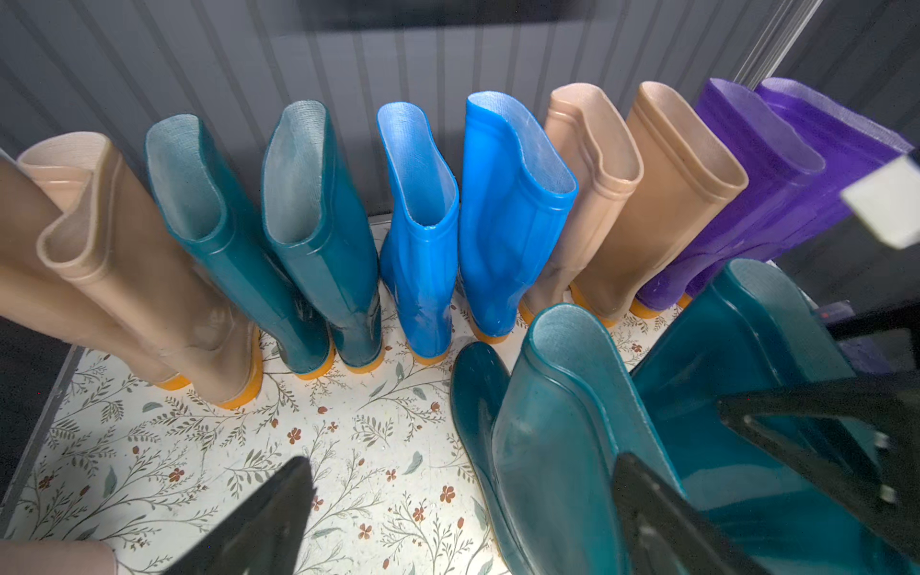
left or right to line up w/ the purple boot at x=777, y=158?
Measured against the claw, the purple boot at x=777, y=158 lies right.
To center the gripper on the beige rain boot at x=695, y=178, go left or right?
Aligning the TCP with the beige rain boot at x=695, y=178 requires a shift to the right.
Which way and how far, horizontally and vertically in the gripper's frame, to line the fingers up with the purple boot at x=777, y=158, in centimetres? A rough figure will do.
The in-plane displacement from the gripper axis to the purple boot at x=777, y=158 amounts to 28 centimetres right and 5 centimetres up.
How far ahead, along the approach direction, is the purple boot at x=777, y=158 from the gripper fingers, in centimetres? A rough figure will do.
To be level with the purple boot at x=777, y=158, the gripper must still advance 24 centimetres.
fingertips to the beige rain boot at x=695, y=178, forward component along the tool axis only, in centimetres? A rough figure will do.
Along the tool axis, the beige rain boot at x=695, y=178 sits beyond the tool tip by 23 centimetres.
